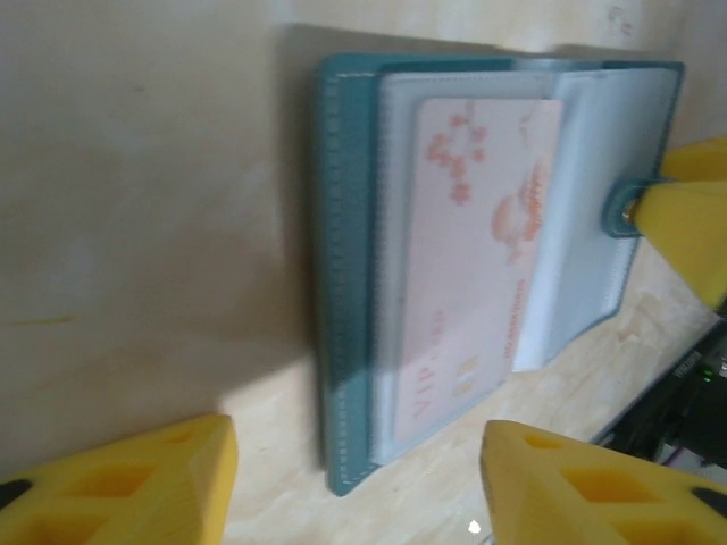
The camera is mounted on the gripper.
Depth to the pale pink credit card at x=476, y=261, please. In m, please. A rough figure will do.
About 0.11 metres.

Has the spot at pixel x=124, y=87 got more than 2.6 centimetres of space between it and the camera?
Yes.

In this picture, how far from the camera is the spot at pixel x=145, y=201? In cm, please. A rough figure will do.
Approximately 7 centimetres.

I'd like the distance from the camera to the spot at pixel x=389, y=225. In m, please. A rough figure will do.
0.09 metres.

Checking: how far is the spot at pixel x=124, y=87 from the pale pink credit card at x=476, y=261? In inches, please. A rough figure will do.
It's about 3 inches.

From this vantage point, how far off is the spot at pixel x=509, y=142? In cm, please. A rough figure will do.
11 centimetres, roughly.

